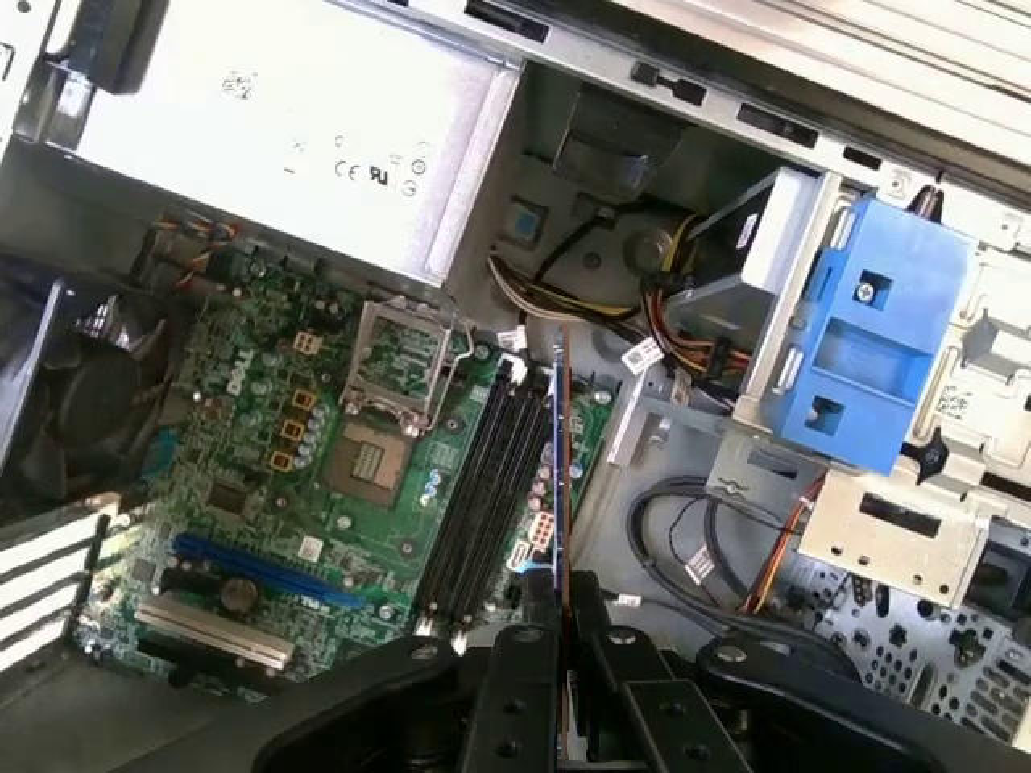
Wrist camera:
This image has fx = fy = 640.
[request] depth check: the motherboard located at (324, 409) vs the blue drive bracket located at (875, 310), which is farther
[reply] motherboard
[request] How wide is the blue drive bracket located at (875, 310) from the gripper's point of view in mm? Digits only.
[reply] 45
[request] Actual length of the blue drive bracket located at (875, 310), please. Measure in mm. Digits only.
[reply] 81
